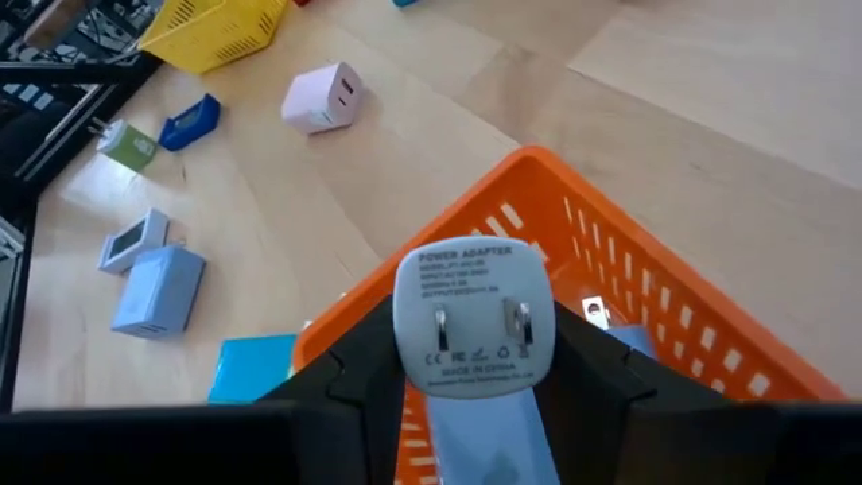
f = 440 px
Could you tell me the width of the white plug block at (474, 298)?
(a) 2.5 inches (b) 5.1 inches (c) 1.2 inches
c
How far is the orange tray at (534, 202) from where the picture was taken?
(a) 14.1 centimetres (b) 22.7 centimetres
a
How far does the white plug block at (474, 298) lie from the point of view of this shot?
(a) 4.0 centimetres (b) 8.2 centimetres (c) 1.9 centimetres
b
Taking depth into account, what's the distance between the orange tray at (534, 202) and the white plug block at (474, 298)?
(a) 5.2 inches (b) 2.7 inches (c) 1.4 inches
b
